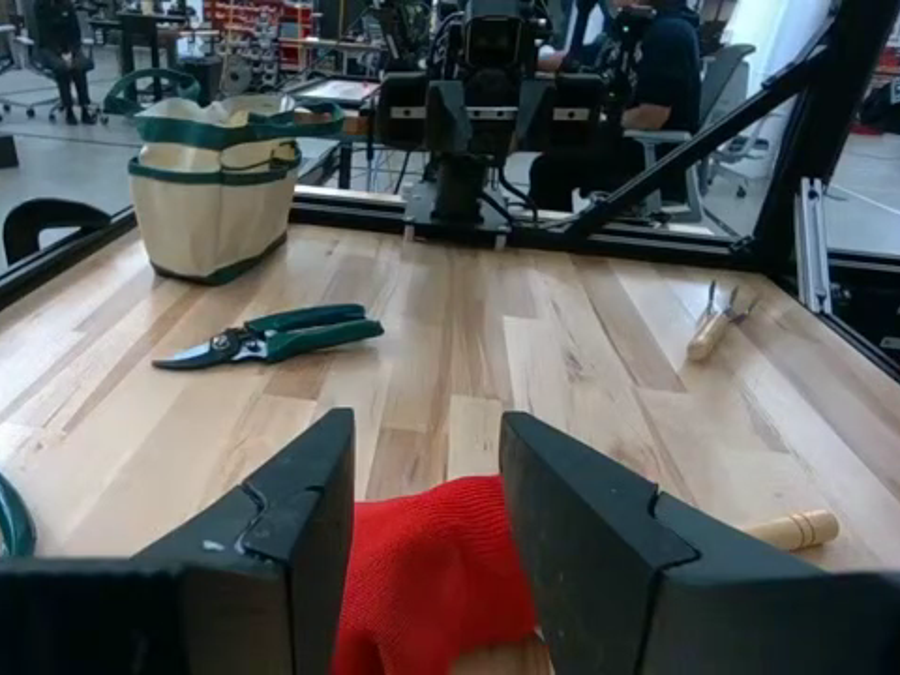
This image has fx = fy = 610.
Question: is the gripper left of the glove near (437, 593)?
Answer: Yes.

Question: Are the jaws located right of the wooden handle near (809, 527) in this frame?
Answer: No.

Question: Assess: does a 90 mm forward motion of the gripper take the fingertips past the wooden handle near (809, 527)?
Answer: No.

